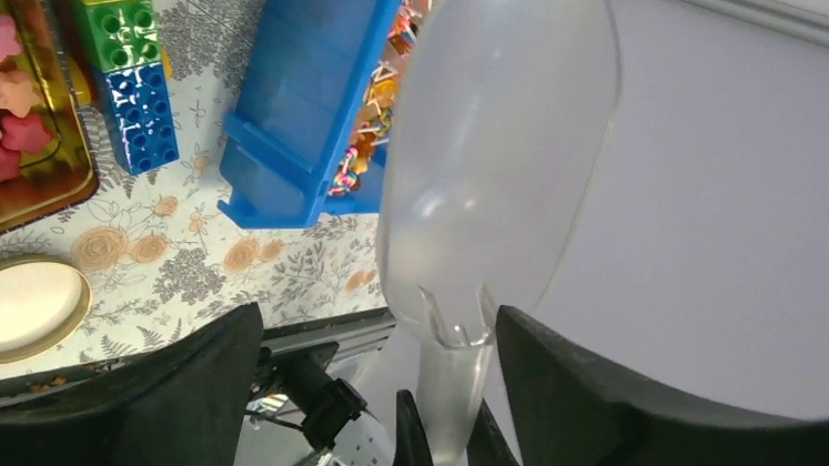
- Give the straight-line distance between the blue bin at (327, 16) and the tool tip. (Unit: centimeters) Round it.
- About 23cm straight-line.
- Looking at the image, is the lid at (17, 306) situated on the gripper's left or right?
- I'd say left.
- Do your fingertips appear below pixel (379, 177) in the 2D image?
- Yes.
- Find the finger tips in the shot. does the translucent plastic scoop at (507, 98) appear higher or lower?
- In the shot, the translucent plastic scoop at (507, 98) appears higher than the finger tips.
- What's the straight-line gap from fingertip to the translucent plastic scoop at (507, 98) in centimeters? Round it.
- roughly 7cm
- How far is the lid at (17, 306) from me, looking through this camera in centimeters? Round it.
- Roughly 32cm from the viewpoint.
